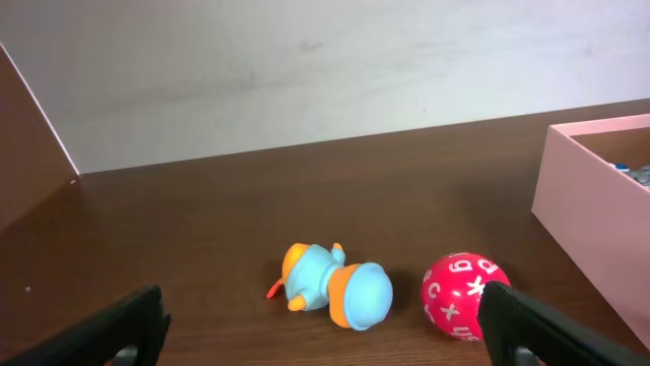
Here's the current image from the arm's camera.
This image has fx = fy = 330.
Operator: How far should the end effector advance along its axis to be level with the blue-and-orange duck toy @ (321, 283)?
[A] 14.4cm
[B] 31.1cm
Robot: A
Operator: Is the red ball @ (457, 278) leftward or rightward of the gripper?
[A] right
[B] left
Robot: A
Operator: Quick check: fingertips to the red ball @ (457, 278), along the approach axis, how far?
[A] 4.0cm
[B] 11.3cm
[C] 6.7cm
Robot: B
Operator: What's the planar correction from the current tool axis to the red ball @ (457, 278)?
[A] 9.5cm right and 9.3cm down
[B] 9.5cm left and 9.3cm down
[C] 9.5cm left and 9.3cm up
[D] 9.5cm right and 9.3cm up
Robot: A
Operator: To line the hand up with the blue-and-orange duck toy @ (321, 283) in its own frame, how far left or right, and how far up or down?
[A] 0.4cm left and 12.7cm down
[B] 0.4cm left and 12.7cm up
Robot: A
